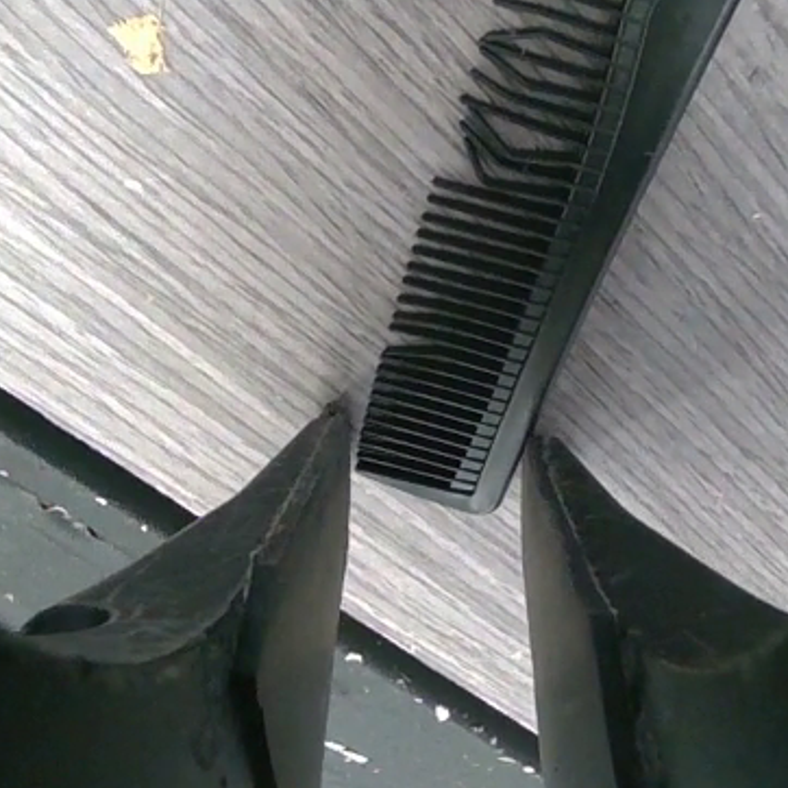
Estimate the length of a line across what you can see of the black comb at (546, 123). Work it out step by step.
Actual span ≈ 2.3 cm
Endpoints: (475, 89), (650, 174)
Apparent span = √((650 − 475)² + (174 − 89)²) = 195 px
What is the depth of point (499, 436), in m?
0.14
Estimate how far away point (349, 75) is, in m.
0.11
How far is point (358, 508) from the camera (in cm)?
16.2
